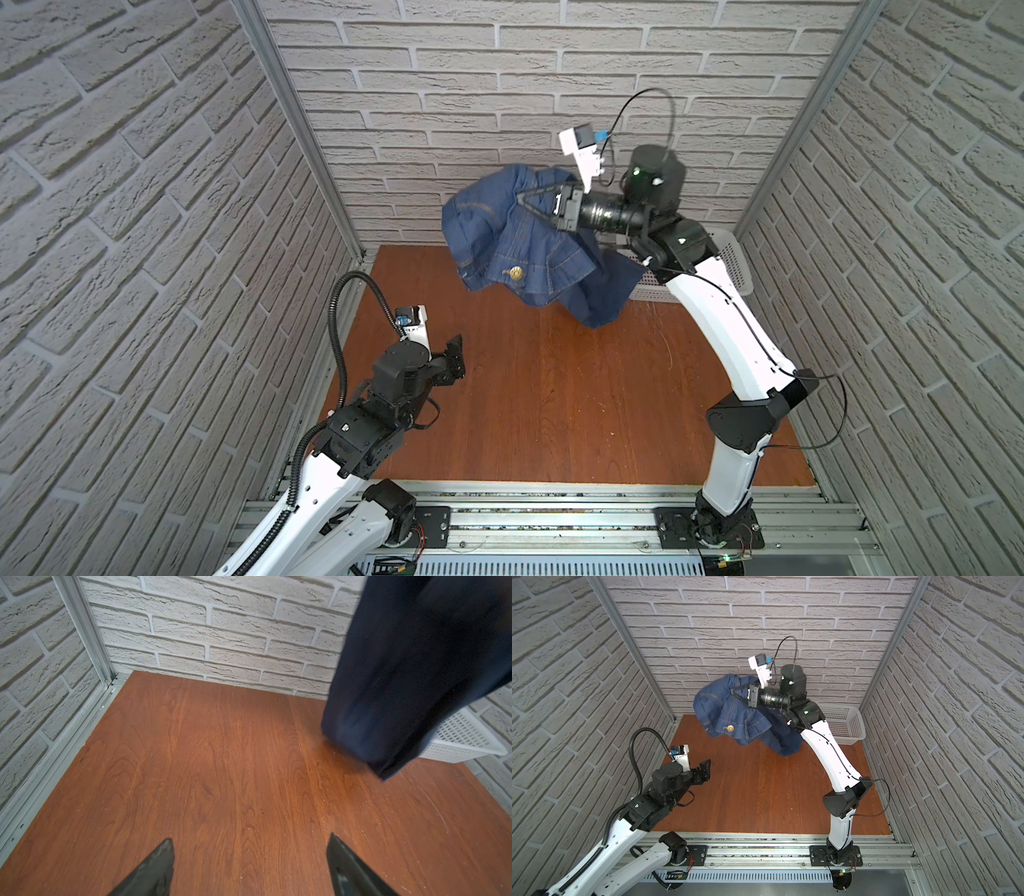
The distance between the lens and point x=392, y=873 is 354 millimeters.
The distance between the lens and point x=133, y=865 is 284 millimeters.
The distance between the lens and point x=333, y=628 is 502 millimeters.
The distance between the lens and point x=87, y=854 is 281 millimeters.
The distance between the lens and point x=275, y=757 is 467 millimeters.
